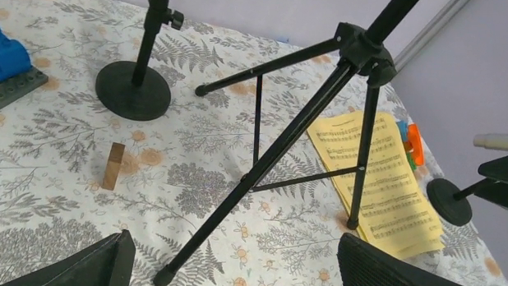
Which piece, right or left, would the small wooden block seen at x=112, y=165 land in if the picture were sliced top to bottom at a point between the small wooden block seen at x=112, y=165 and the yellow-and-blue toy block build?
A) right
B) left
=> A
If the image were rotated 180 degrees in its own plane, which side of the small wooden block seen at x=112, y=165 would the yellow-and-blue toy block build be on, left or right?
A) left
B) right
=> B
